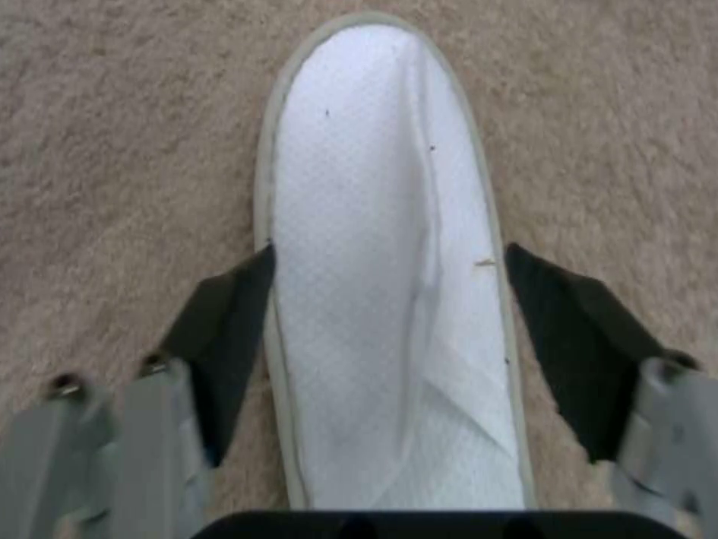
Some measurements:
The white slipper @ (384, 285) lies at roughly 15 cm from the camera.
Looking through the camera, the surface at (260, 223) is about 15 cm away.
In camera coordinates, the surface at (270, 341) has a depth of 14 cm.
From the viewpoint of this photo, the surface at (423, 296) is 15 cm away.
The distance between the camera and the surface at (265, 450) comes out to 13 cm.
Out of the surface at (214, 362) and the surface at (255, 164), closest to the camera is the surface at (214, 362).
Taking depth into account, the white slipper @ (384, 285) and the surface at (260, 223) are 5 cm apart.
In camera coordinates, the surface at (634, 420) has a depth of 8 cm.
